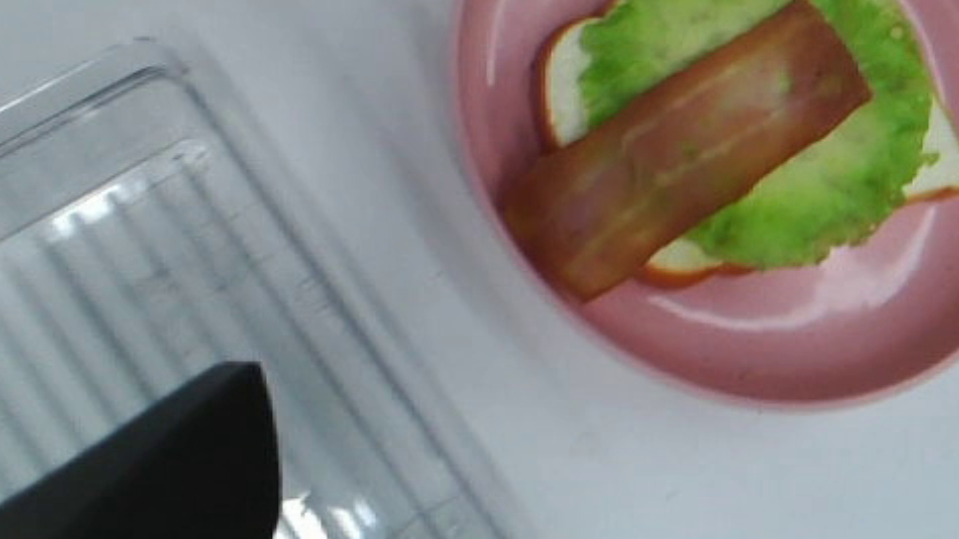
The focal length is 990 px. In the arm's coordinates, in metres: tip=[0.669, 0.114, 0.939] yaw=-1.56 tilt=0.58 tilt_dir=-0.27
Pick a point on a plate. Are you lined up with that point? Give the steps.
Plate: at (857, 326)
Spot straight below the gripper: (497, 377)
Error right in the picture ≈ 0.118 m
Error up in the picture ≈ 0.019 m
Picture right, in the arm's axes = (cos(yaw), sin(yaw)) = (cos(-1.56), sin(-1.56)) = (0.011, -1.000)
Picture up, in the arm's axes = (-sin(yaw), cos(yaw)) = (1.000, 0.011)
Move = error right × picture right + error up × picture up = 0.118 × (0.011, -1.000) + 0.019 × (1.000, 0.011) = (0.020, -0.118) m
New position = tip + move = (0.669, 0.114) + (0.020, -0.118) = (0.689, -0.004) m
Distance to move = √(0.020² + (-0.118)²) = 0.120 m
Lined up (within 0.02 m)? 0.120 ≥ 0.02, so no
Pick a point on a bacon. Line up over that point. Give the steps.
Bacon: at (604, 200)
Spot straight below the gripper: (497, 377)
Error right in the picture ≈ 0.028 m
Error up in the picture ≈ 0.054 m
Picture right, in the arm's axes = (cos(yaw), sin(yaw)) = (cos(-1.56), sin(-1.56)) = (0.011, -1.000)
Picture up, in the arm's axes = (-sin(yaw), cos(yaw)) = (1.000, 0.011)
Move = error right × picture right + error up × picture up = 0.028 × (0.011, -1.000) + 0.054 × (1.000, 0.011) = (0.054, -0.027) m
New position = tip + move = (0.669, 0.114) + (0.054, -0.027) = (0.723, 0.087) m
Distance to move = √(0.054² + (-0.027)²) = 0.060 m
Lined up before moving (within 0.02 m)? 0.060 ≥ 0.02, so no
